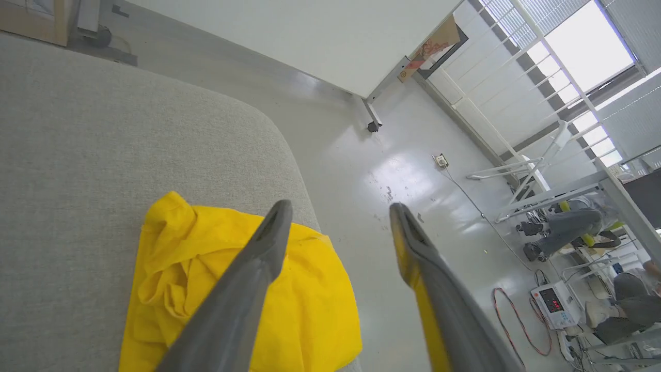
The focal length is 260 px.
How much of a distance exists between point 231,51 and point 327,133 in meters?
0.534

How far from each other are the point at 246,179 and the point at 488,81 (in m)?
3.450

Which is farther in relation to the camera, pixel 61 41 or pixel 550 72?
pixel 550 72

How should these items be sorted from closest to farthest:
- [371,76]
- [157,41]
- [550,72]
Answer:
[157,41] < [371,76] < [550,72]

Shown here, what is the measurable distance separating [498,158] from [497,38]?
1.379 metres

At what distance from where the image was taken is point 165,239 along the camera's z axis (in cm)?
18.0

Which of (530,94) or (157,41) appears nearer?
(157,41)

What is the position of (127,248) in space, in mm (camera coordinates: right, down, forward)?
(-151, 47, 185)

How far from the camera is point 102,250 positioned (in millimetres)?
175

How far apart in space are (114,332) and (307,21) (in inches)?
42.15

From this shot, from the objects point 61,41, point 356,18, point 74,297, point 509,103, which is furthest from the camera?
point 509,103

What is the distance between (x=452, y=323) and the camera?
2.41 inches

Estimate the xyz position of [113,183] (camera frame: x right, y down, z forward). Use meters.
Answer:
(-0.177, -0.002, 0.202)

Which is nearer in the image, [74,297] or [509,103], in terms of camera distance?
[74,297]

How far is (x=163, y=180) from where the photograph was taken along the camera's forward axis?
0.756 feet

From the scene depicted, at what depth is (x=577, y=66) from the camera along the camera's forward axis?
2.488 m

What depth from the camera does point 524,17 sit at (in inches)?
95.60

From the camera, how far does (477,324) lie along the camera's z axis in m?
0.059

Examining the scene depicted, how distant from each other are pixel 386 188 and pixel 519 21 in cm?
264.1

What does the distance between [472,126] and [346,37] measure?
274.6 centimetres

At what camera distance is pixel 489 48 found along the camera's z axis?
2.732m

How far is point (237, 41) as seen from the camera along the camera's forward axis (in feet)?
3.053

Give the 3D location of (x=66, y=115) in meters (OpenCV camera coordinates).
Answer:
(-0.226, -0.060, 0.207)
